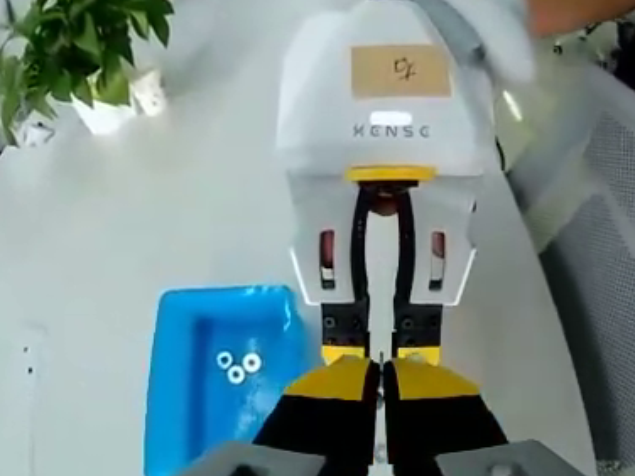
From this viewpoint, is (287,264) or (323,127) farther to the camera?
(287,264)

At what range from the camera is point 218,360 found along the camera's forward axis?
29.8 cm

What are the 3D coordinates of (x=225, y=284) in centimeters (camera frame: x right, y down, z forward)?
(-9.2, 4.7, 34.4)

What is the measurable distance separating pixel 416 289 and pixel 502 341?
16.2 cm

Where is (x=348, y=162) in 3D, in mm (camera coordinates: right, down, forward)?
(8, -20, 91)

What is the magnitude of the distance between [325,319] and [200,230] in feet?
0.88

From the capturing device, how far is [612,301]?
8.92 inches

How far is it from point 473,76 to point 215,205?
35.8cm

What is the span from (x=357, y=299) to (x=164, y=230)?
316mm

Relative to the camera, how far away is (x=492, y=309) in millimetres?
276

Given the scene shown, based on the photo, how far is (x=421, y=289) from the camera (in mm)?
154

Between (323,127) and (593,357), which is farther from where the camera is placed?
(593,357)

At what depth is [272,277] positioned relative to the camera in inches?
13.33

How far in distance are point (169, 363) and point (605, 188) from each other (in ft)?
1.36

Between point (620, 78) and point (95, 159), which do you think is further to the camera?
point (95, 159)

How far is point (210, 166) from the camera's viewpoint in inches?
17.69

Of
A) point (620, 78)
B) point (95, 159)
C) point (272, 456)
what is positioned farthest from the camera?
point (95, 159)

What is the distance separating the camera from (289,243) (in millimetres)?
358

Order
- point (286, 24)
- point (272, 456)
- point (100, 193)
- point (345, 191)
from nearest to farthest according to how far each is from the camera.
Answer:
1. point (272, 456)
2. point (345, 191)
3. point (100, 193)
4. point (286, 24)

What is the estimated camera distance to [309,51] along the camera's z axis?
9.2cm

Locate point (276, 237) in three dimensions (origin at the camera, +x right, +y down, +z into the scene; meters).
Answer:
(-0.043, -0.001, 0.365)

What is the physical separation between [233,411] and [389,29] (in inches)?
11.43

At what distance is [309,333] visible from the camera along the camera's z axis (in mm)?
301
